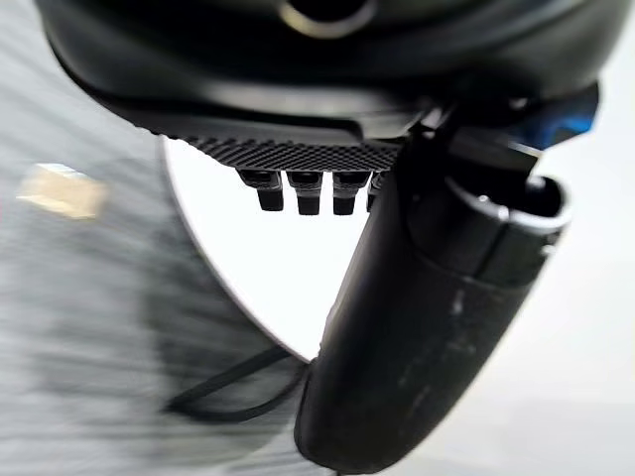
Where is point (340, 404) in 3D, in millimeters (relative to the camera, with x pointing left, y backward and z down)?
(-3, -104, 53)

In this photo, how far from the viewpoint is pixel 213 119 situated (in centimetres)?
6.2

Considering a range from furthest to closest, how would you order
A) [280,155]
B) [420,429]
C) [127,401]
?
[127,401], [420,429], [280,155]

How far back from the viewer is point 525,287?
2.08 inches

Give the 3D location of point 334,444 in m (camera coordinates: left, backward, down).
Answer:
(-0.001, -0.116, 0.074)

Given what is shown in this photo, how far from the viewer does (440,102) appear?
5.4 centimetres

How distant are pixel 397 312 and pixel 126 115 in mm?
99

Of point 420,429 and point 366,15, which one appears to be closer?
point 366,15

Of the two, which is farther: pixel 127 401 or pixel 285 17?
pixel 127 401

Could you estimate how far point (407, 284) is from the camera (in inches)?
3.13

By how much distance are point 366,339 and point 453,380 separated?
2.9 centimetres

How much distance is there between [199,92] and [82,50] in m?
0.030

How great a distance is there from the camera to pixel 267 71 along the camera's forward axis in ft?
0.203

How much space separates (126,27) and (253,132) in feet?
0.132

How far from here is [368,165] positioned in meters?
0.076

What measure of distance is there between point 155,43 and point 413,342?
0.101 m

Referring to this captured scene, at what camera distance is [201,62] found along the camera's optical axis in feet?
0.237

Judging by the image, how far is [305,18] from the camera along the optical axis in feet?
0.223

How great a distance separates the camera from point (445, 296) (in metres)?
0.076

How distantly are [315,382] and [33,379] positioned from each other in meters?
0.641

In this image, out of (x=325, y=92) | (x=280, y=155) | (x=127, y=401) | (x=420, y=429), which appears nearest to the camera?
(x=325, y=92)

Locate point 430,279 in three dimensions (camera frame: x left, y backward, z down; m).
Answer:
(-0.024, -0.075, 0.007)

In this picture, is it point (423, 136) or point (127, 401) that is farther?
point (127, 401)
